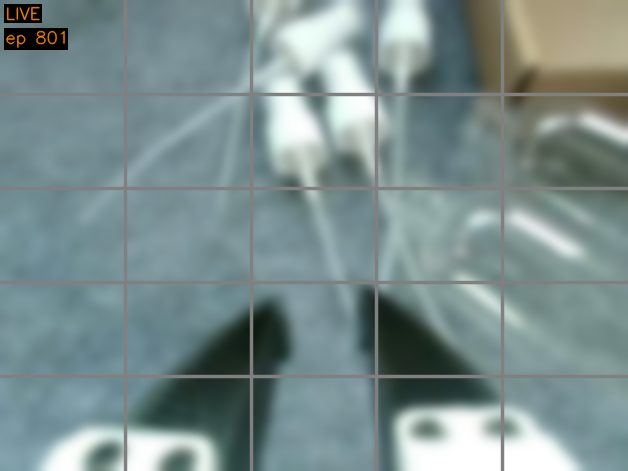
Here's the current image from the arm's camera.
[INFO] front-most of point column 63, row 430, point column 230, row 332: point column 230, row 332
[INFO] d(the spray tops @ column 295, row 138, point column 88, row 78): 4.4 inches
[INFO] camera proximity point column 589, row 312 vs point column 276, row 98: point column 589, row 312
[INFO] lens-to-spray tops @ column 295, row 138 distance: 6.5 inches
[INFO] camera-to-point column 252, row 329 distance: 4.5 inches
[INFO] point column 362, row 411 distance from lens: 5.8 inches
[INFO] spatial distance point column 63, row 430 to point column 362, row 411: 4.1 inches
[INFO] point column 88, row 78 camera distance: 8.0 inches
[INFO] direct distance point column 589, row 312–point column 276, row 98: 5.4 inches
